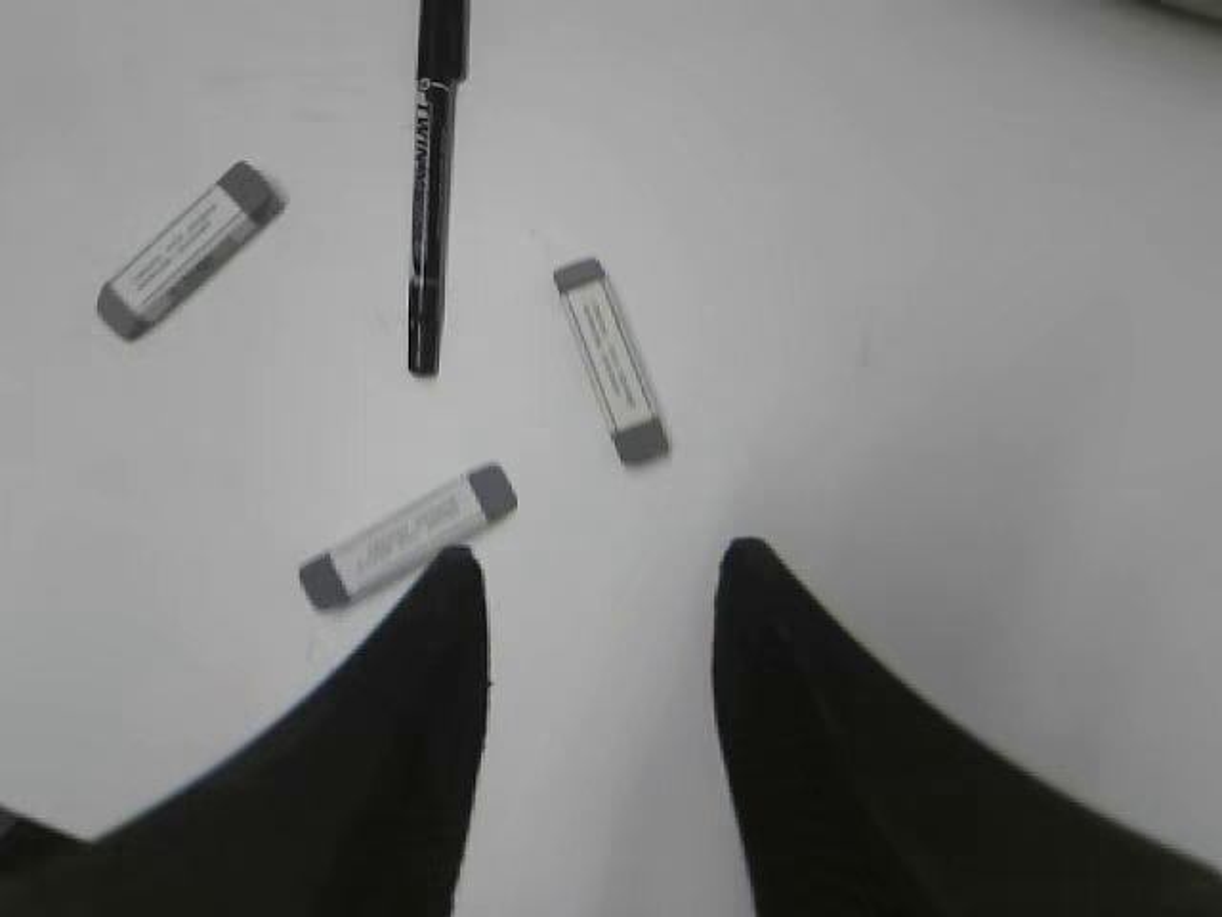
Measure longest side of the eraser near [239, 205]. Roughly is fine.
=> Estimated 6 cm.
